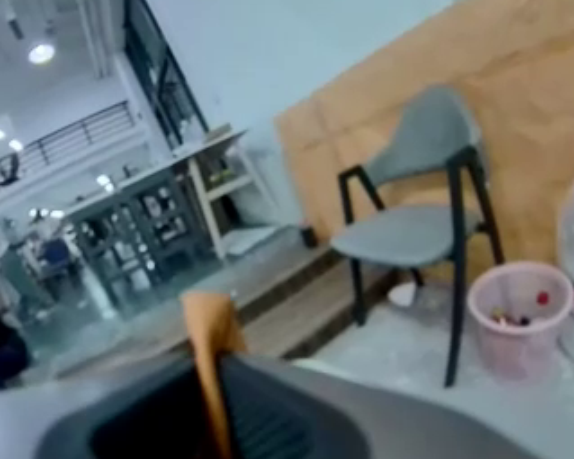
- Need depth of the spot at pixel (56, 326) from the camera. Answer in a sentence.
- The spot at pixel (56, 326) appears at a camera distance of 156.7 cm.
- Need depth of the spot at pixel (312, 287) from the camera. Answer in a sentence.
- The spot at pixel (312, 287) appears at a camera distance of 139.9 cm.
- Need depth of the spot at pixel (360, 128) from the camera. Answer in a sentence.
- The spot at pixel (360, 128) appears at a camera distance of 119.7 cm.
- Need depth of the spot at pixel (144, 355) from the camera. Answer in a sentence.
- The spot at pixel (144, 355) appears at a camera distance of 107.3 cm.
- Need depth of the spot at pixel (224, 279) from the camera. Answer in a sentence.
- The spot at pixel (224, 279) appears at a camera distance of 153.9 cm.
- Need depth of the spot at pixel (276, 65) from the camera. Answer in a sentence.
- The spot at pixel (276, 65) appears at a camera distance of 147.3 cm.
